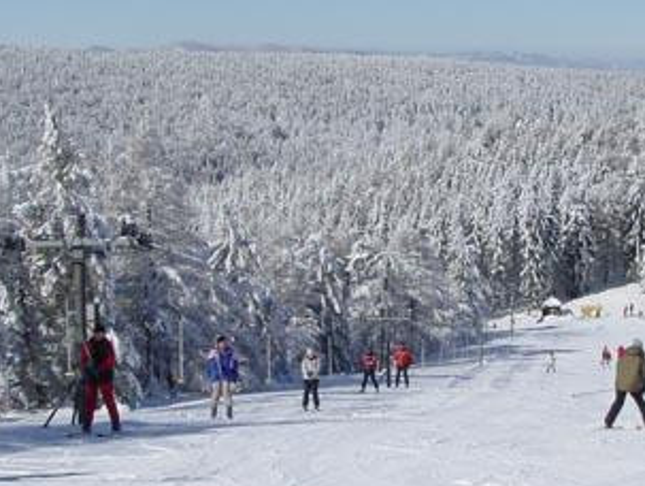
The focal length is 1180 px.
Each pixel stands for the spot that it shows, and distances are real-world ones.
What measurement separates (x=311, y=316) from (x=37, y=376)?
89.3ft

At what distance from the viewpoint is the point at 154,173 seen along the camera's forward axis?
42.2 metres

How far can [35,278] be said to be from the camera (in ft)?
129

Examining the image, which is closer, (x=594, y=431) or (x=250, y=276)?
(x=594, y=431)

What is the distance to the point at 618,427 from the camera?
771 inches

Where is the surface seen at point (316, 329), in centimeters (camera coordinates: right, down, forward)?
(-32, 468, 6416)

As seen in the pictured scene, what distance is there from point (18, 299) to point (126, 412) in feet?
59.7

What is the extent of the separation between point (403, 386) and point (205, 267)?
9178 mm

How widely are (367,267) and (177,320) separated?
1341 inches

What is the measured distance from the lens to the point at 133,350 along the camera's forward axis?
124 ft

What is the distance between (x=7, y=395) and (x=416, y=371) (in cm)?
2351

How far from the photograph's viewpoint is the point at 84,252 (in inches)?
935

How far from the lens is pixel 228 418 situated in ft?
71.0

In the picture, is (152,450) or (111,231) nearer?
(152,450)

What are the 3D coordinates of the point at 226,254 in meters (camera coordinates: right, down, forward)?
(-4.30, 0.55, 54.12)

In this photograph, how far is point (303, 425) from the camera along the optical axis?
20041 millimetres

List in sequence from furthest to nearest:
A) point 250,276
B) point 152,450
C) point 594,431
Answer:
point 250,276 > point 594,431 > point 152,450

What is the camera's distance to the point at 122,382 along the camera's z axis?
123ft

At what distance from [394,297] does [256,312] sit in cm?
2489

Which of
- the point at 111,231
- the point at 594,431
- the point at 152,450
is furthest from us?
the point at 111,231

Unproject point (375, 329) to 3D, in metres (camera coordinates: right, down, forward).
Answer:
(3.42, 5.53, 75.49)

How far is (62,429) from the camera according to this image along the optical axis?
18.5 meters
